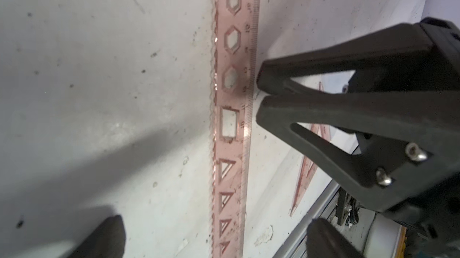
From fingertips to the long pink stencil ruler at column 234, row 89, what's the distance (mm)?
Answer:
About 63 millimeters from the long pink stencil ruler at column 234, row 89.
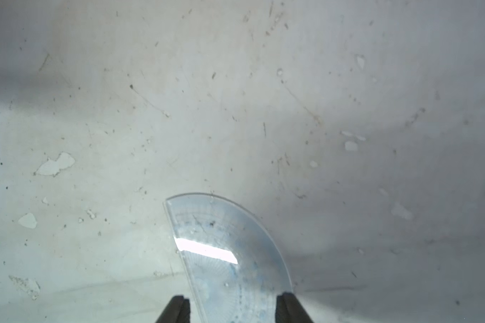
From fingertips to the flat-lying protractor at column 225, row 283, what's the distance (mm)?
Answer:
About 41 millimeters from the flat-lying protractor at column 225, row 283.
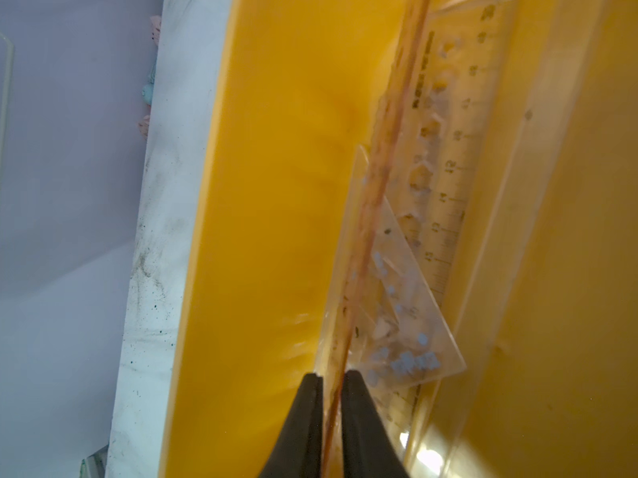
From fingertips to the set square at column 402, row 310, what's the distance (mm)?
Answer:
About 36 millimeters from the set square at column 402, row 310.
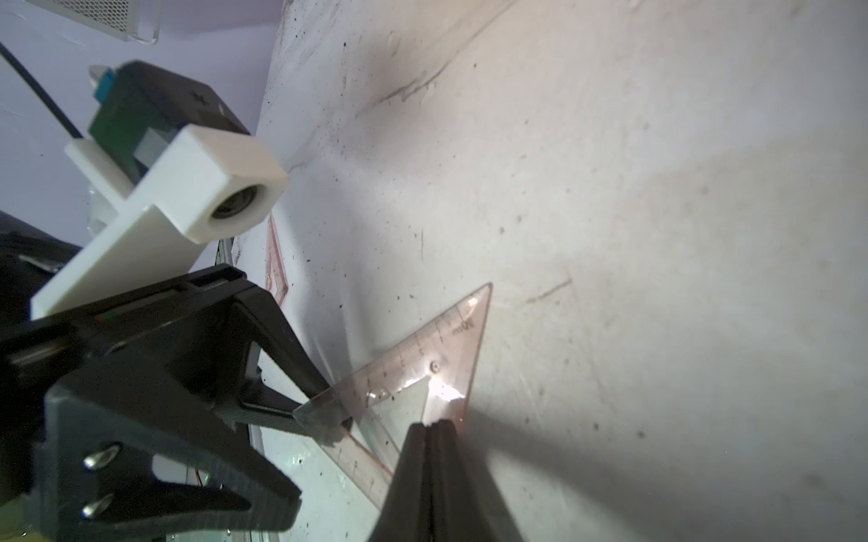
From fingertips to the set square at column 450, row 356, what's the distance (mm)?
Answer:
About 24 millimeters from the set square at column 450, row 356.
